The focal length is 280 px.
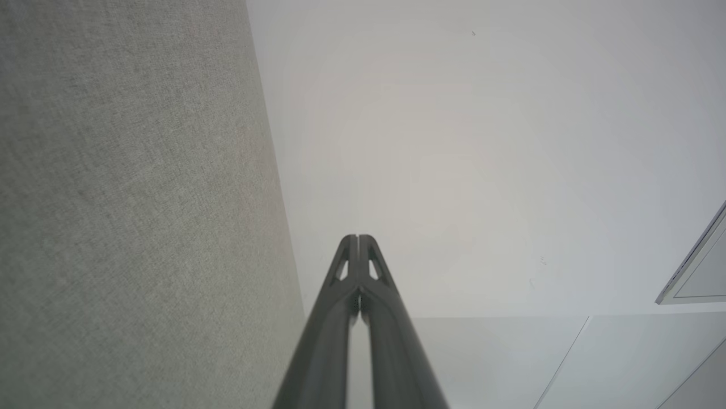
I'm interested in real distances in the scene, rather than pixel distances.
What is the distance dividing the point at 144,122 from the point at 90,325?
0.120 metres

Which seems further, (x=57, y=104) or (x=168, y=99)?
(x=168, y=99)

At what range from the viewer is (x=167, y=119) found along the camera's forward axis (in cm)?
18.9

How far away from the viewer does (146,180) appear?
0.170 metres

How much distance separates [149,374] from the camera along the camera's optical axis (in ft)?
0.558

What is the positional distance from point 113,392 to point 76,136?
0.457ft

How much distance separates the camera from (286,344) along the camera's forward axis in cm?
44.1

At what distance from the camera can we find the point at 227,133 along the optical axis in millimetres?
274

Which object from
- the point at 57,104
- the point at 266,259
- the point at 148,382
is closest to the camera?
the point at 57,104

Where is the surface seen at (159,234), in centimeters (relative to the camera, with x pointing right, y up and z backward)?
(-13.4, -1.1, -18.0)

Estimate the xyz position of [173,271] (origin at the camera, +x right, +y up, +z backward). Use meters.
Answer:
(-0.133, -0.038, -0.192)

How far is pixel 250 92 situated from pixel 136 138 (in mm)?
209

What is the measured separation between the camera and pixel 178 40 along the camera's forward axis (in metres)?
0.200

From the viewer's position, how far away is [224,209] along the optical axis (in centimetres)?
26.0

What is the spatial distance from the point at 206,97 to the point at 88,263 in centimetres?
16.3

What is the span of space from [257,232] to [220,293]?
0.341ft

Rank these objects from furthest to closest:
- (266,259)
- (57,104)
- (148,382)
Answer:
(266,259) > (148,382) > (57,104)

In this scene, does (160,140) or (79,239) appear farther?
(160,140)

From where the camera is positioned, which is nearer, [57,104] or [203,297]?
[57,104]

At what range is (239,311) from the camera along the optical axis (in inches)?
11.14

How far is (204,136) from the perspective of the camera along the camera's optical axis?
0.760 feet

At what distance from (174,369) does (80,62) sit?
0.195m

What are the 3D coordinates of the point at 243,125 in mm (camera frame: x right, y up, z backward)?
(-138, 105, -315)
